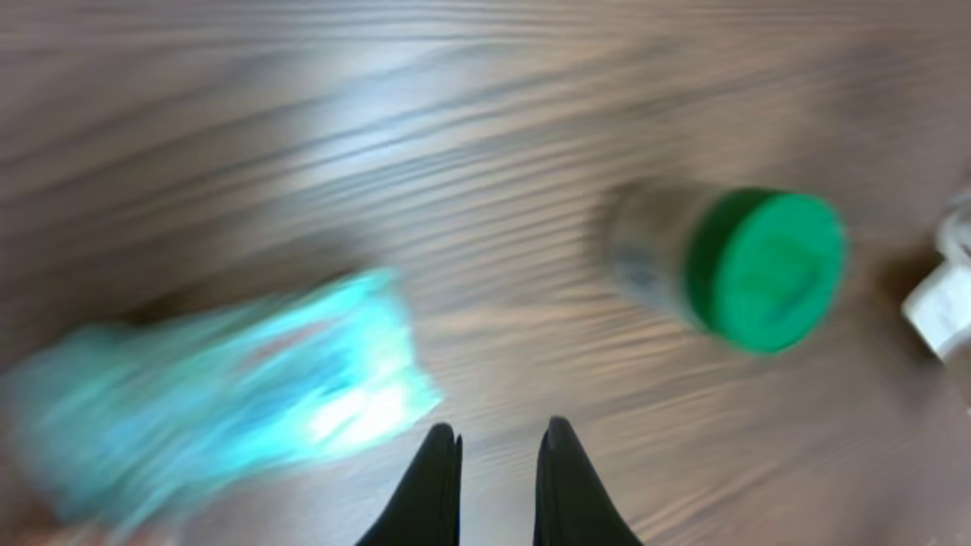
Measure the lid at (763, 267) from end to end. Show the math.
Physical span: about 6.0 cm
Opposite edges: (751, 349), (775, 191)
Span in the image = sqrt((775 - 751)^2 + (349 - 191)^2) = 160 px
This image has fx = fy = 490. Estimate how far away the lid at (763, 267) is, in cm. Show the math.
Depth = focal length * physical span / span in the image = 490 * 6.0 / 160 = 18.4 cm
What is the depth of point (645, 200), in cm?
23.8
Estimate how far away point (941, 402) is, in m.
0.419
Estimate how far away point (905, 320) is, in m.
0.371
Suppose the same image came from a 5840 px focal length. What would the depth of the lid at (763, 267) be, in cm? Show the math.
Depth = focal length * physical span / span in the image = 5840 * 6.0 / 160 = 219.0 cm
